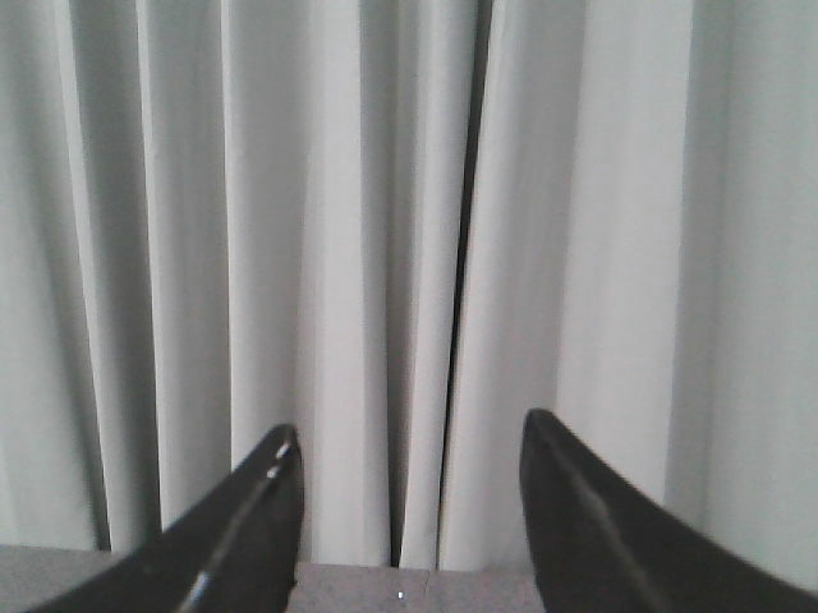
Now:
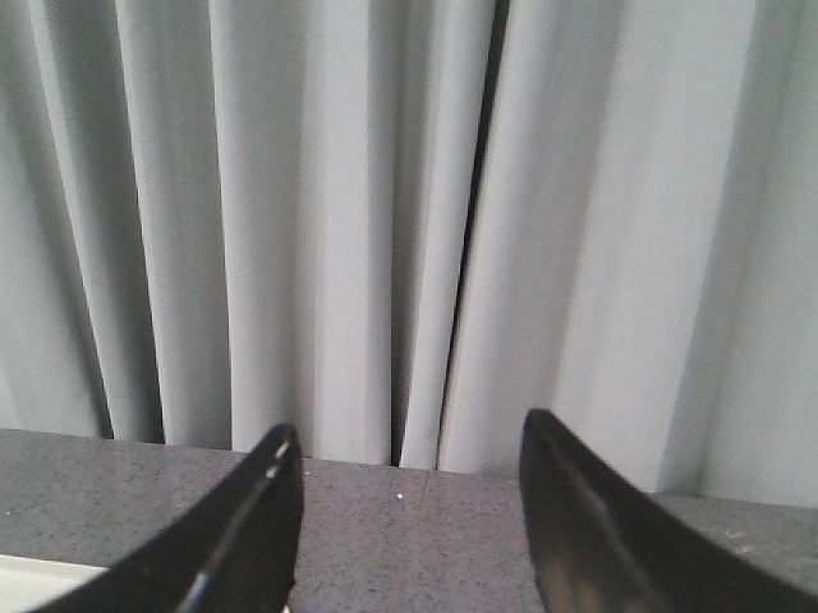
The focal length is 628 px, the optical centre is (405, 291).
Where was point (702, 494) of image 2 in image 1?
hidden
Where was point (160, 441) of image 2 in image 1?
hidden
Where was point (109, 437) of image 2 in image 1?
[106, 549]
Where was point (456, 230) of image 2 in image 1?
[444, 321]
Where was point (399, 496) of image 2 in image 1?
[399, 594]
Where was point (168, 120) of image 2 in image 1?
[182, 237]
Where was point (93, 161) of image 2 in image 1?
[113, 275]
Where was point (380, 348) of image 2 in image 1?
[376, 440]
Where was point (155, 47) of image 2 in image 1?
[174, 175]
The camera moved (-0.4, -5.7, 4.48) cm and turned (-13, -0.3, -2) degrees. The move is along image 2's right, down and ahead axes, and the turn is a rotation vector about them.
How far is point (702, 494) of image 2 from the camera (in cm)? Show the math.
Match in image 1: hidden, so can't triangulate
Depth ≈ 70.3 cm
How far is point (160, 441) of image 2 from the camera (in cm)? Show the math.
Match in image 1: hidden, so can't triangulate
Depth ≈ 79.3 cm
